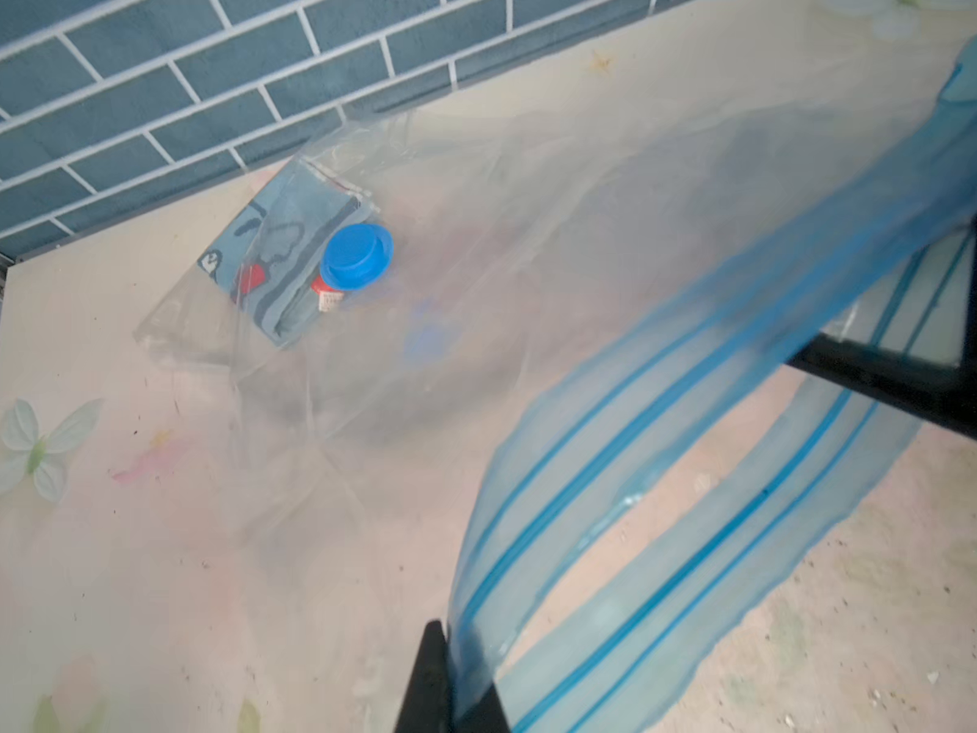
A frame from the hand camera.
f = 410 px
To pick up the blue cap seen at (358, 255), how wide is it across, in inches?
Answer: 2.3 in
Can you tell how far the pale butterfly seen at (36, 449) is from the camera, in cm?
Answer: 36.0 cm
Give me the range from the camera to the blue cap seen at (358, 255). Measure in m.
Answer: 0.341 m
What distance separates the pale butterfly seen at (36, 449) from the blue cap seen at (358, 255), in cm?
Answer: 32.5 cm
